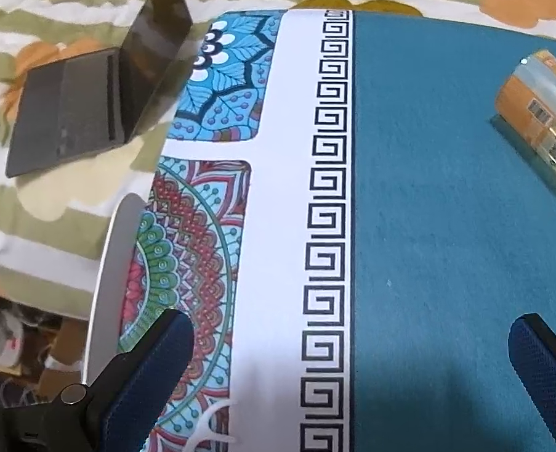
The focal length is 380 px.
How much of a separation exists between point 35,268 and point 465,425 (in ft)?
2.058

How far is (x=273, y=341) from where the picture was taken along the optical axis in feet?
0.644

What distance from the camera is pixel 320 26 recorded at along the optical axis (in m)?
0.291

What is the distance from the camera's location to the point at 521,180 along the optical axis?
8.28 inches

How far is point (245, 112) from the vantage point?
0.855 ft

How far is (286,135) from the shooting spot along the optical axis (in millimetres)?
248

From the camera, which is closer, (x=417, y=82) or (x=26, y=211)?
(x=417, y=82)

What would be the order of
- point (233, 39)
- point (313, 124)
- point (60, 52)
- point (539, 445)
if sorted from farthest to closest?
point (60, 52) → point (233, 39) → point (313, 124) → point (539, 445)

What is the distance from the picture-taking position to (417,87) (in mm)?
252

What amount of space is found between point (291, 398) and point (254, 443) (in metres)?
0.032

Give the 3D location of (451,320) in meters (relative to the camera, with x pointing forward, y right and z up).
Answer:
(0.185, 0.092, -0.052)

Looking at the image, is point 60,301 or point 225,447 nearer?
point 225,447

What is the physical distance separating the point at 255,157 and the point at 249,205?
0.035 m

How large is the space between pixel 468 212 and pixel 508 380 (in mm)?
104

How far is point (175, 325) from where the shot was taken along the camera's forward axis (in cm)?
10.4

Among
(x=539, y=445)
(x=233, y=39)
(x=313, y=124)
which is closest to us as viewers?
(x=539, y=445)

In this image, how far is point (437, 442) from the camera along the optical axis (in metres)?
0.160

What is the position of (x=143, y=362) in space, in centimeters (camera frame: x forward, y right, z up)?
(8.7, -3.5, -3.4)

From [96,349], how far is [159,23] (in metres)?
0.573

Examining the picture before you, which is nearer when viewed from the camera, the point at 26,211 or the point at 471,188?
the point at 471,188

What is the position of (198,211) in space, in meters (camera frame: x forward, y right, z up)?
(0.234, -0.050, 0.008)

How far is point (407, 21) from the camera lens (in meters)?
0.286

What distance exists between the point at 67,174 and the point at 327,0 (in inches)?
20.68
